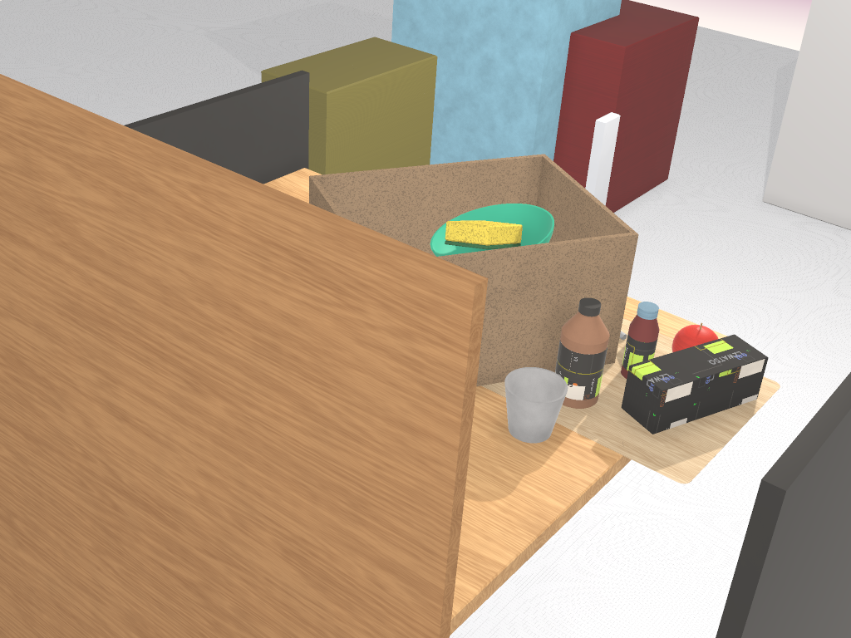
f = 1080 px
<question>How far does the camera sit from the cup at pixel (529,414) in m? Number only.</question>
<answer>1.43</answer>
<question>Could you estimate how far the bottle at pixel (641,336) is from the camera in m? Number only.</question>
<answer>1.57</answer>
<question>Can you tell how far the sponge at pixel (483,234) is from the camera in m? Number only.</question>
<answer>1.58</answer>
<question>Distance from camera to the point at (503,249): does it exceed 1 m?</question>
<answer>Yep.</answer>
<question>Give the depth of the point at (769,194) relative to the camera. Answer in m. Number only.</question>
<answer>4.02</answer>
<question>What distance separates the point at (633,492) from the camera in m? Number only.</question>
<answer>2.55</answer>
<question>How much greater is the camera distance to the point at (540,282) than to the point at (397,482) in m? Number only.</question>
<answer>0.42</answer>
